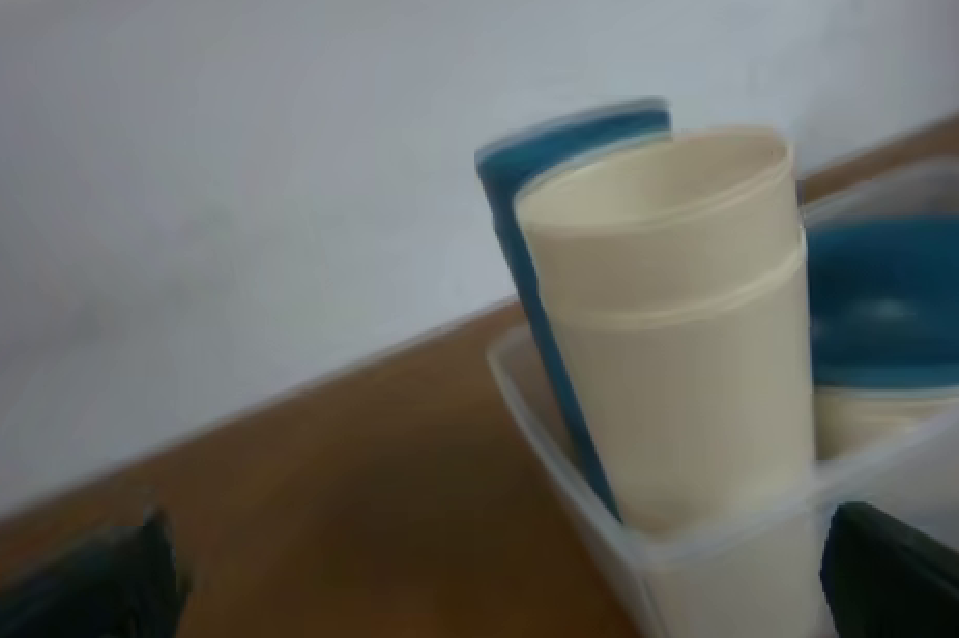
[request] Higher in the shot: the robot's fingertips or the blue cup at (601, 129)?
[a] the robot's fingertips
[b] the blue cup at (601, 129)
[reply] b
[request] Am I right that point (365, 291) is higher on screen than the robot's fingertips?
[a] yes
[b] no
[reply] a
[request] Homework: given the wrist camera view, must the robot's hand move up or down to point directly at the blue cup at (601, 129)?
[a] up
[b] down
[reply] a
